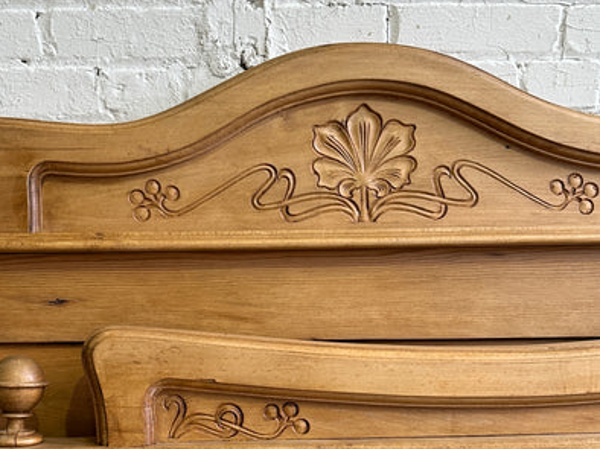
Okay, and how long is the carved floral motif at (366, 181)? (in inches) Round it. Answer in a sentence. Physically, the carved floral motif at (366, 181) is about 22 in in length.
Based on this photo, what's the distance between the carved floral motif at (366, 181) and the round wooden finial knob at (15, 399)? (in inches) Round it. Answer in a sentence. A straight line from the carved floral motif at (366, 181) to the round wooden finial knob at (15, 399) would be 19 in long.
